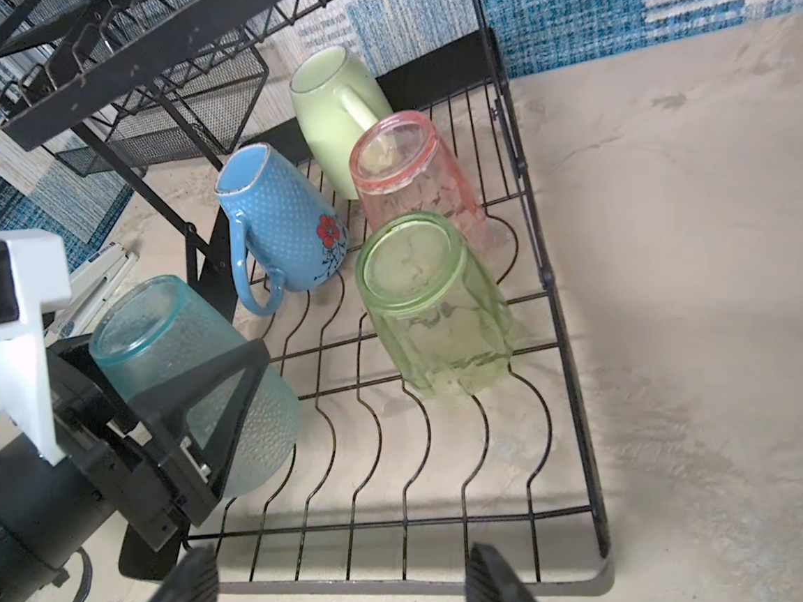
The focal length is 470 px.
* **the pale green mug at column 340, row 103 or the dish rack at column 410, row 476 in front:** the dish rack
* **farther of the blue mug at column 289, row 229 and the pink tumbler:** the blue mug
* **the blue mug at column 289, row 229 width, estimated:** 8.3cm
